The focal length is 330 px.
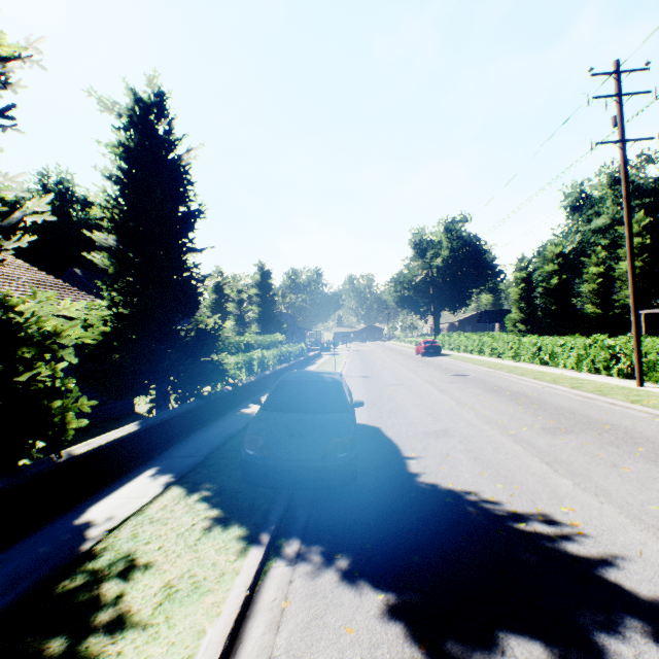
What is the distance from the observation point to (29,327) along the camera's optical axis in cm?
434

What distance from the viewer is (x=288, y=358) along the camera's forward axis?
25.3 meters

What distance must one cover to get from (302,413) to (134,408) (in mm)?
9943

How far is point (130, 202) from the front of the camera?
32.6 feet

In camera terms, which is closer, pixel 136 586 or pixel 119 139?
pixel 136 586

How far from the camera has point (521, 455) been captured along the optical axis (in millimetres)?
6297

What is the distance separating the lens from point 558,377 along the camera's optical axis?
14914 millimetres

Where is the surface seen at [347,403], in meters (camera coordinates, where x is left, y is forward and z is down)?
(-0.35, 6.32, 1.41)

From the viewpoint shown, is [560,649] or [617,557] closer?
[560,649]

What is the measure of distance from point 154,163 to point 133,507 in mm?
9310

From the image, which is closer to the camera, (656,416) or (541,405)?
(656,416)

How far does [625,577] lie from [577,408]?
7878 millimetres

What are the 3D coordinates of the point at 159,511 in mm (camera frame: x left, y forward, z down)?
(2426, 4691, 2588)

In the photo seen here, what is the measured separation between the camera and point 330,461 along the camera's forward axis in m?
4.87

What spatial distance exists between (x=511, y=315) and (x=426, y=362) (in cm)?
2662

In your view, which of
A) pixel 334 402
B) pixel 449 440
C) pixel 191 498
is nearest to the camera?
pixel 191 498

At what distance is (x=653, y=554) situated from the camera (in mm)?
3453

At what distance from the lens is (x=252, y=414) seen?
10617 millimetres

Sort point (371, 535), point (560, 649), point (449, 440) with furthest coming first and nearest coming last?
point (449, 440)
point (371, 535)
point (560, 649)

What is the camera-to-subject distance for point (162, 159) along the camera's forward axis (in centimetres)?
980

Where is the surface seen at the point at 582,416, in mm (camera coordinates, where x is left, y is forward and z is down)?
(-6737, 8781, 2319)

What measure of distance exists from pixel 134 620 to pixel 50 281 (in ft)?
38.9

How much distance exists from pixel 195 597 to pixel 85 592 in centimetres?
112
